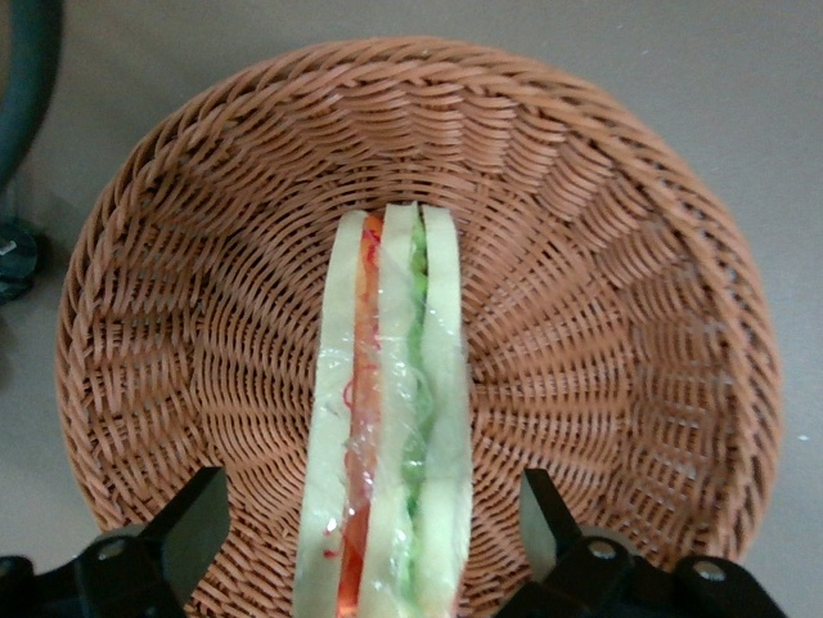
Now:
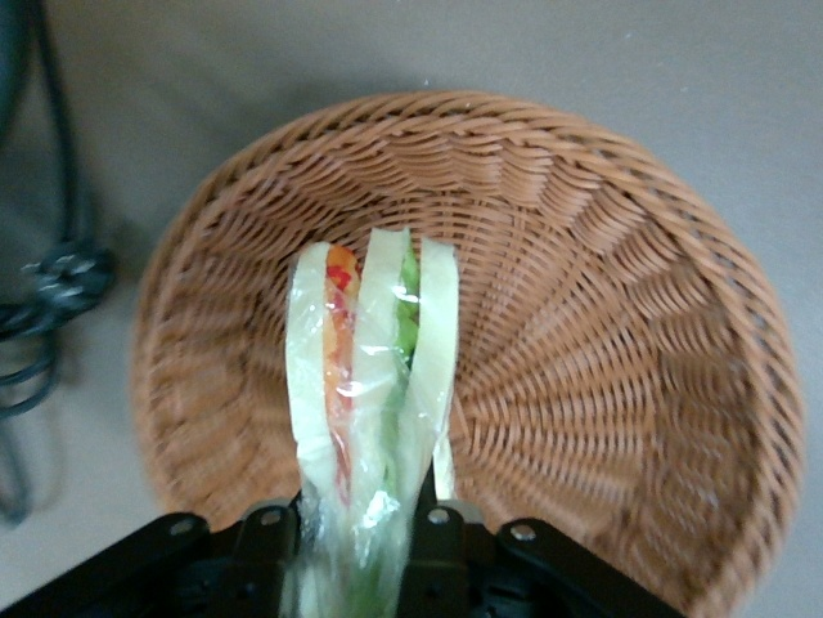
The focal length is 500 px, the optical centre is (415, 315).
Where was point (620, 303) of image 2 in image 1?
[589, 272]
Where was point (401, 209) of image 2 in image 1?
[358, 178]
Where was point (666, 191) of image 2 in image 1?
[632, 138]
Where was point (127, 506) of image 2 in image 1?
[60, 523]
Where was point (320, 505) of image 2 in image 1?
moved
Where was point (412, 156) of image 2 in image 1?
[367, 113]
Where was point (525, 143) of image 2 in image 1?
[486, 91]
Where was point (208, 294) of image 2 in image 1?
[148, 271]
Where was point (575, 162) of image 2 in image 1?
[539, 111]
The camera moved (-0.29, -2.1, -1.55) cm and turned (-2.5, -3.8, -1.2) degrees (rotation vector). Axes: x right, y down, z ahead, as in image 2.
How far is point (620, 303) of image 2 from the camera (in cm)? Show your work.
Match in image 1: (589, 272)
Lens distortion: small
Corrected for the turn = (589, 272) rotated by (2.5, 3.8, 1.2) degrees = (629, 253)
Parallax in y = 253 - 303 = -50 px
Pixels from centre = 253 - 315 = -62 px
Depth = (focal length * move down - pixels from centre * move ahead) / parallax = (500 * (-2.1) - (-62) * (-1.55)) / (-50) = (-1050 - 96.1) / (-50) = -1146.1 / (-50) = 22.9 cm
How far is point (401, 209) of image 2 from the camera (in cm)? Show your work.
Match in image 1: (358, 178)
Lens distortion: small
Corrected for the turn = (358, 178) rotated by (2.5, 3.8, 1.2) degrees = (394, 154)
Parallax in y = 154 - 209 = -55 px
Pixels from centre = 154 - 315 = -161 px
Depth = (focal length * move down - pixels from centre * move ahead) / parallax = (500 * (-2.1) - (-161) * (-1.55)) / (-55) = (-1050 - 249.55) / (-55) = -1299.55 / (-55) = 23.6 cm
